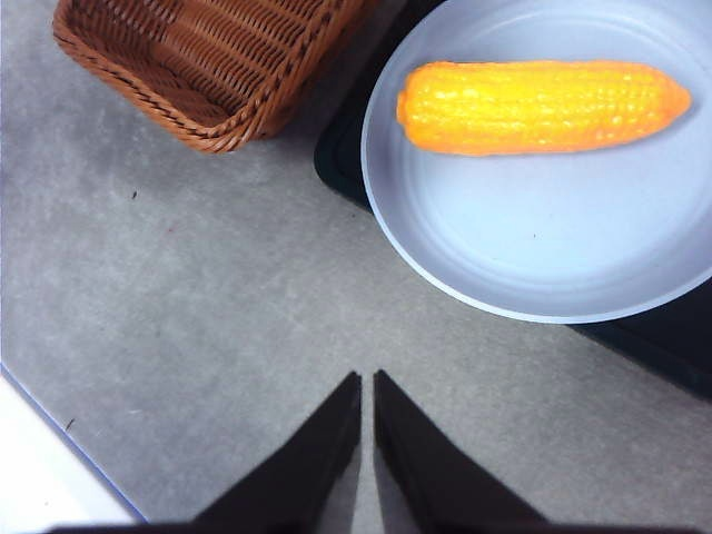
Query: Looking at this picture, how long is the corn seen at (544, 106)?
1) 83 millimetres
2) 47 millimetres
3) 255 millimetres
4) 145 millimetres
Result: 4
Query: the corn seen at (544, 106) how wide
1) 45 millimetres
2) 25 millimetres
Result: 1
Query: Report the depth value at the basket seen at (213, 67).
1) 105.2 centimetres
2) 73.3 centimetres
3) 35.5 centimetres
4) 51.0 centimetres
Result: 3
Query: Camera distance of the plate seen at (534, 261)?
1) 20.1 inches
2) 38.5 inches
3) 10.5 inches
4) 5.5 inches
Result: 3
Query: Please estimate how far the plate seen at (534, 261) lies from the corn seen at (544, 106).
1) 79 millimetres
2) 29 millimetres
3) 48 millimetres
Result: 1
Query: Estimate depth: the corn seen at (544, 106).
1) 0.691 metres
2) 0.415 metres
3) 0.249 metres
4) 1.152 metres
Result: 3
